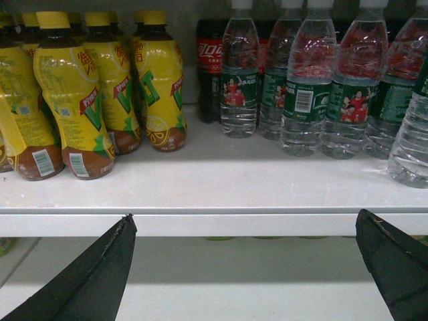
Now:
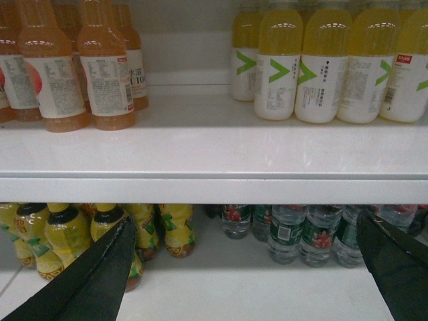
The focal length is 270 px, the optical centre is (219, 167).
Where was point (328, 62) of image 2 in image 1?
out of view
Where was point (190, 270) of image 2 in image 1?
[178, 162]
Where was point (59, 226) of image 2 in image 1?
out of view
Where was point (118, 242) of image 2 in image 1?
on the gripper
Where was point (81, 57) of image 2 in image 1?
out of view
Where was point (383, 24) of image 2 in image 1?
out of view
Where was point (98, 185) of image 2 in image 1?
out of view
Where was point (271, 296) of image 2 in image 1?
[288, 183]
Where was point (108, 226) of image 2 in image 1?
[56, 51]
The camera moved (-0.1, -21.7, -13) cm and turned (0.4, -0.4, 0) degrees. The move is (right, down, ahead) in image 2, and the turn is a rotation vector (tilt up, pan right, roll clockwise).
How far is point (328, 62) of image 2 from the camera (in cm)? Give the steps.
Match in image 1: out of view, so can't triangulate
Depth: about 37.1 cm
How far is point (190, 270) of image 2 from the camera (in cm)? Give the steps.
Match in image 1: (178, 162)
Lens distortion: small
Without the rotation = (178, 162) rotated by (-0.4, 0.4, 0) degrees = (180, 164)
Disparity in y = 164 - 270 = -106 px
Pixels from centre = 164 - 167 = -3 px
Depth = (focal length * move down - pixels from centre * move ahead) / disparity = (270 * (-21.7) - (-3) * (-13)) / (-106) = (-5859 - 39) / (-106) = -5898 / (-106) = 55.6 cm
